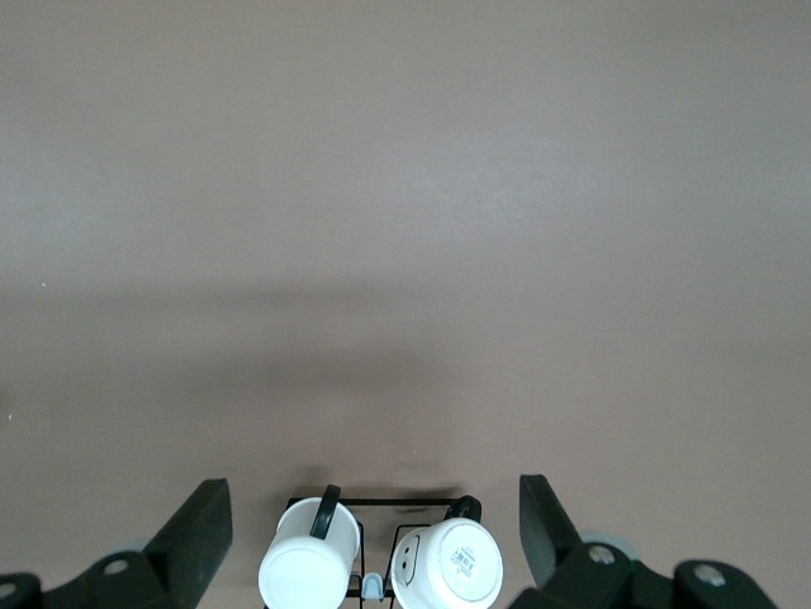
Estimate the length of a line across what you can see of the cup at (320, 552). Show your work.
Physical size ≈ 8.1 cm
Edge pixels: (274, 539), (352, 561)
Size in pixels = √((352 - 274)² + (561 - 539)²) = 81 px
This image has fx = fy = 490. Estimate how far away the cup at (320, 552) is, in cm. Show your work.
Distance from the camera = focal length · physical size / size in pixels = 490 · 8.1 / 81 = 49.0 cm
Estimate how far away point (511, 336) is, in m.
0.59
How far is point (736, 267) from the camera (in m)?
0.58
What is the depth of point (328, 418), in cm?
60.4
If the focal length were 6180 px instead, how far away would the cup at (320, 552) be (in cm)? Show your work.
Distance from the camera = focal length · physical size / size in pixels = 6180 · 8.1 / 81 = 618.0 cm
